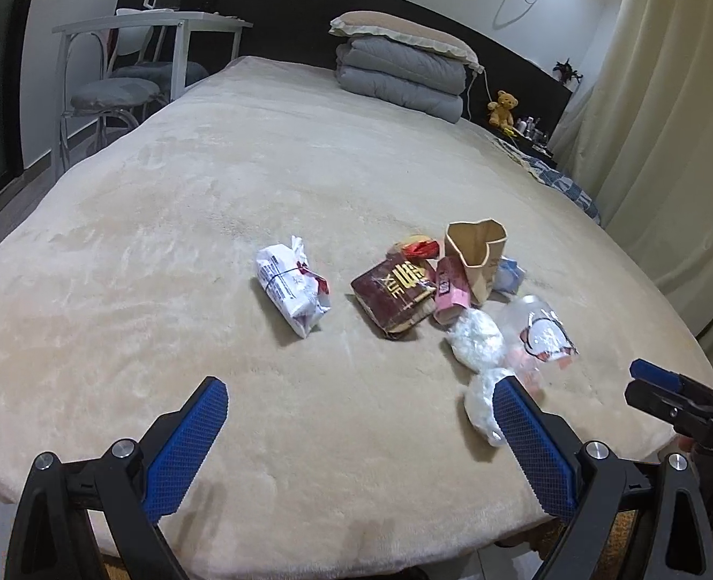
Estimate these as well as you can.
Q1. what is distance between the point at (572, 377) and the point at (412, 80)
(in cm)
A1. 143.2 centimetres

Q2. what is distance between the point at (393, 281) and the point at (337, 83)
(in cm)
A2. 145.9 centimetres

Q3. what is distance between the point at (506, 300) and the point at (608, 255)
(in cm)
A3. 66.4 centimetres

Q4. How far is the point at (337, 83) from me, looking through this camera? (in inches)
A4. 53.3 inches

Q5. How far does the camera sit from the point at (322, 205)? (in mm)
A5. 374 millimetres

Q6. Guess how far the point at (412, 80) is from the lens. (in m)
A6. 1.278 metres

